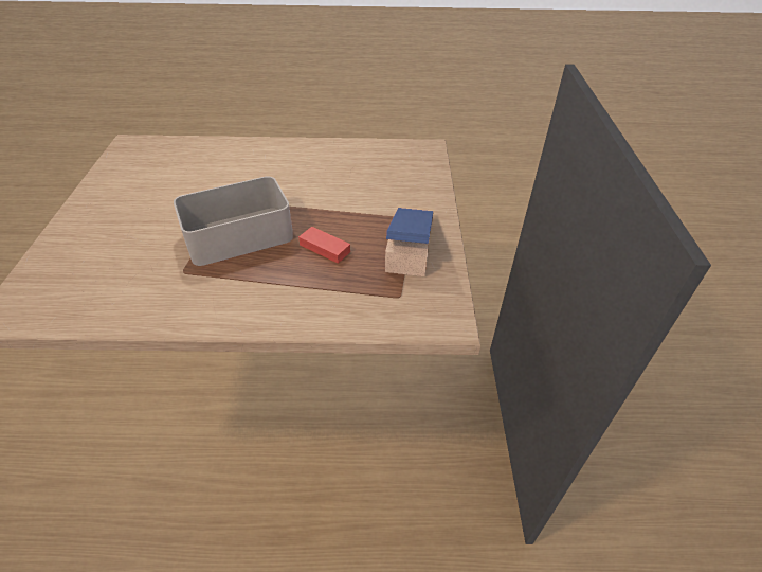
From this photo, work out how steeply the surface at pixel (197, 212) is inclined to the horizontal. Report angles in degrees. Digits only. 90
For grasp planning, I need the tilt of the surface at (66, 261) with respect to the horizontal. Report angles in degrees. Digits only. 0
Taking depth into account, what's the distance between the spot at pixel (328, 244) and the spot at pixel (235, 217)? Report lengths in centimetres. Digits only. 21.7
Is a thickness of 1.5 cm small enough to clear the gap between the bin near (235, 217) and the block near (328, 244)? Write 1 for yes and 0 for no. 1
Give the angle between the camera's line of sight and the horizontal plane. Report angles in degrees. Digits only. 45
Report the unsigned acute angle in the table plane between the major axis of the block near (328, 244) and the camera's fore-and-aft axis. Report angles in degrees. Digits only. 57
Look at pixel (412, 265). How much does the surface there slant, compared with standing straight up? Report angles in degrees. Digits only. 0
